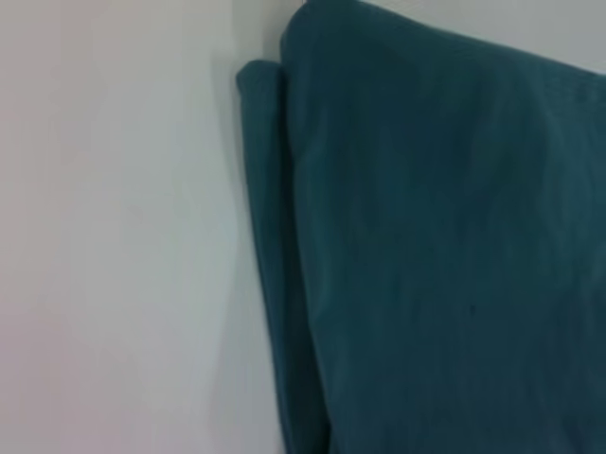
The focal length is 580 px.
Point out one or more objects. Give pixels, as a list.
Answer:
- shirt (446, 245)

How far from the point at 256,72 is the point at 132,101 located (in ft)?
0.174

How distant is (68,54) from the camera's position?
0.207 meters

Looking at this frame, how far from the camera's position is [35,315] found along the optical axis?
18.0 centimetres

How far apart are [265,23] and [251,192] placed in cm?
8.2

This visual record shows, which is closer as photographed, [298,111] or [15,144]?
[15,144]

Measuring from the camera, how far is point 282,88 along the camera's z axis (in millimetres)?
242

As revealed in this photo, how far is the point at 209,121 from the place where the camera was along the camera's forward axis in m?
0.226

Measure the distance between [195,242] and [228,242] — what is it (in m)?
0.015

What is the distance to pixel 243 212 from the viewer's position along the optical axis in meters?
0.221

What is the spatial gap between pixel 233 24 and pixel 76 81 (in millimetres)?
72

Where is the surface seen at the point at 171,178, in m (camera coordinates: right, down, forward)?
(-0.045, -0.019, 0.208)

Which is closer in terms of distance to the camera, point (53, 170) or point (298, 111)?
point (53, 170)

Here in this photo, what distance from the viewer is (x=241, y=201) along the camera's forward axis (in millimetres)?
222

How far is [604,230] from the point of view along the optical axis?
29.3cm

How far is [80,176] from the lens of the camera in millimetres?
199

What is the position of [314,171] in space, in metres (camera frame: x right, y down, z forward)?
(0.007, -0.024, 0.233)
